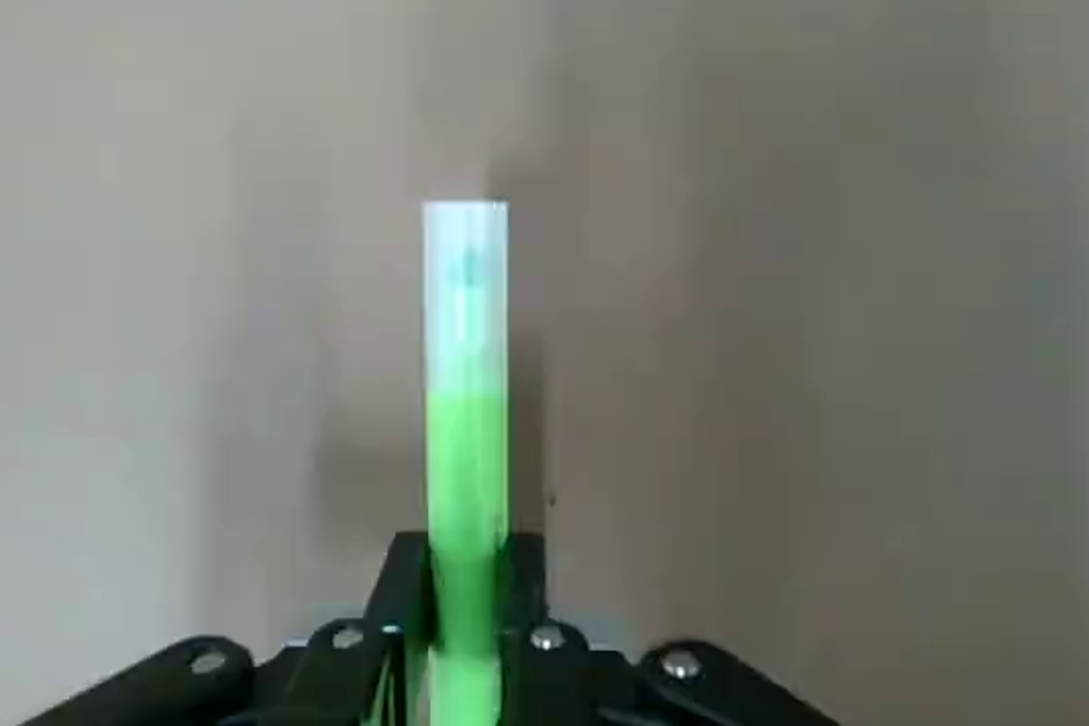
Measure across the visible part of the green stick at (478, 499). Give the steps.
Physical size ≈ 1.5 cm
Edge pixels: (429, 499), (506, 499)
Apparent size = 506 − 429 = 77 px
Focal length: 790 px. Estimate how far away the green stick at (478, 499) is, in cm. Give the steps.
Depth = focal length × physical size ÷ apparent size = 790 × 1.5 ÷ 77 = 15.4 cm
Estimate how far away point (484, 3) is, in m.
0.191
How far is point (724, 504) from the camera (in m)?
0.193
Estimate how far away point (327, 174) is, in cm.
19.3
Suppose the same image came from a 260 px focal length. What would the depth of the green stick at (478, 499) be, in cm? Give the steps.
Depth = focal length × physical size ÷ apparent size = 260 × 1.5 ÷ 77 = 5.1 cm
